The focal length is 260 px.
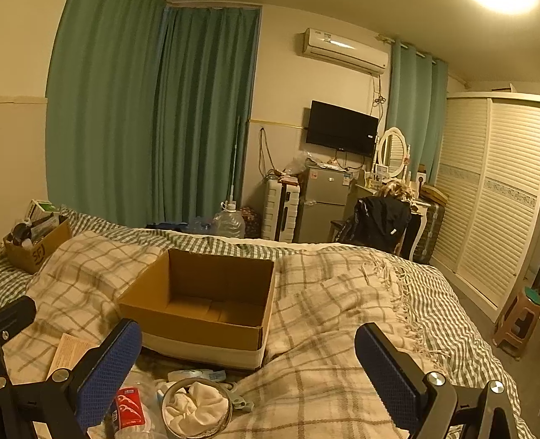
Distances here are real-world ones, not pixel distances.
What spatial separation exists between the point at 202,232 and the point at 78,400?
2.141 meters

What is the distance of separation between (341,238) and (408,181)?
1526 mm

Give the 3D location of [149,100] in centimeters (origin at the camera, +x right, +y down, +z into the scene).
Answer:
(-110.3, -115.4, 204.7)

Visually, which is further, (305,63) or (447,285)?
(305,63)

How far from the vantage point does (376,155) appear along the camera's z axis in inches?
97.59

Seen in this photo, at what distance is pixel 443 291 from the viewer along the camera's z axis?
610 mm

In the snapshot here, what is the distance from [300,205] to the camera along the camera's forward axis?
2269 millimetres

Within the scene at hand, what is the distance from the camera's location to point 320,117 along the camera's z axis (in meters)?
2.351

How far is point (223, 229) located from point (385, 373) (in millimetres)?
1932

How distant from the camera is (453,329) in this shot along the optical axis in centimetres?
45.8

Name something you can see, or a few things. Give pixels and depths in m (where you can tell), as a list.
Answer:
- stool (517, 322)
- smaller cardboard box (35, 241): 0.498 m
- flat tan carton (69, 353): 0.207 m
- small white-blue packet (196, 374)
- red label (134, 416): 0.181 m

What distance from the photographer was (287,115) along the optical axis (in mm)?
2390

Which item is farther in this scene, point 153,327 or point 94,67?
point 94,67

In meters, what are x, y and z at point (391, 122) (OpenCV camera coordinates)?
(1.327, -1.074, 2.440)

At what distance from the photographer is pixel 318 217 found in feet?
7.451

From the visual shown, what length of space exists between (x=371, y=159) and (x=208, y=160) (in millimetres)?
1670

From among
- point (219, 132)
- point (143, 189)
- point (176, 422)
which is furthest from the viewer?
point (219, 132)

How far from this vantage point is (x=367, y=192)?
228.0cm
